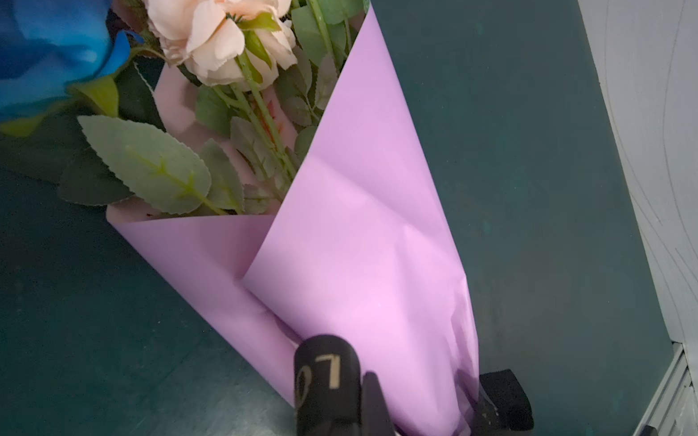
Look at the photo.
Distance of the spot at 371,166 relative to the spot at 679,363? Answer in cm. Digits only.
73.2
Distance of the spot at 591,75 relative to the spot at 379,363? Answer in cm. Digits only.
58.6
Distance of the spot at 559,226 relative to the spot at 171,300? Answer in cm. Digits only.
42.3
Camera distance of the spot at 679,363? Answer in cm. Digits only.
50.3
